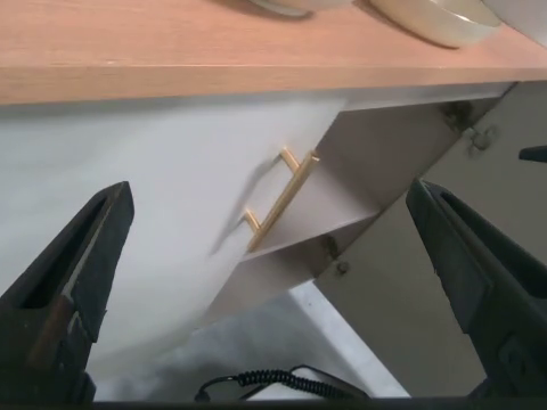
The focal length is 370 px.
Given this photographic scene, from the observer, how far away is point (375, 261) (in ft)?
2.718

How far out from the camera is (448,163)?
0.655 m

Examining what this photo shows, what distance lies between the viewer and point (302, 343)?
0.952 metres

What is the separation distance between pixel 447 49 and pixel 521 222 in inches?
15.55

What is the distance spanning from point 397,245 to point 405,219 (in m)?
0.061

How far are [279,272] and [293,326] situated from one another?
0.494ft

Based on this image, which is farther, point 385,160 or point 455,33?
point 385,160

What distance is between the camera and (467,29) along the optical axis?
0.314 metres

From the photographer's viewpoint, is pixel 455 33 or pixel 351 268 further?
pixel 351 268

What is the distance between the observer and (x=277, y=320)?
3.103 feet

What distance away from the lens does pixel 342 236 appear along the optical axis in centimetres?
88.8

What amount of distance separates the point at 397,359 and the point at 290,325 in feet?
0.864

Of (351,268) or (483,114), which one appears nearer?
(483,114)

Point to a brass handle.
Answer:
(283, 198)

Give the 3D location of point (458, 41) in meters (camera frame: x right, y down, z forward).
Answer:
(0.156, -0.138, 0.322)

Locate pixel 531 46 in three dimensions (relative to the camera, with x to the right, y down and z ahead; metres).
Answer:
(0.327, -0.202, 0.491)

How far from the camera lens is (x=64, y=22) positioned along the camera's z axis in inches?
4.98

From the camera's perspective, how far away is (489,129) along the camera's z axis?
59.4cm
